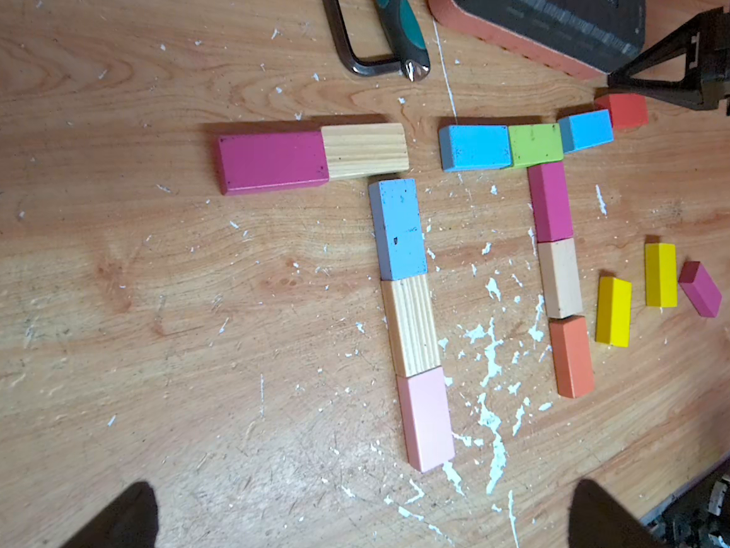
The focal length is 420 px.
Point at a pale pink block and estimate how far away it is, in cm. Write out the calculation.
Position in the image: (421, 391)
Edges: (420, 373), (433, 467)
Size in the image = √((433 − 420)² + (467 − 373)²) = 95 px
Real size ≈ 6.0 cm
Depth = focal length × real size ÷ size in the image = 420 × 6.0 ÷ 95 = 26.5 cm
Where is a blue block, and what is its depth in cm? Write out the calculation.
Position in the image: (391, 194)
Edges: (374, 232), (421, 226)
Size in the image = √((421 − 374)² + (232 − 226)²) = 47 px
Real size ≈ 3.2 cm
Depth = focal length × real size ÷ size in the image = 420 × 3.2 ÷ 47 = 28.6 cm
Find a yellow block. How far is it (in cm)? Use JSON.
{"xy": [614, 289], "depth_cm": 38.3}
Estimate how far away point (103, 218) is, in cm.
20.9
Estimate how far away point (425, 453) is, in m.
0.282
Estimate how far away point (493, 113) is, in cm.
33.6
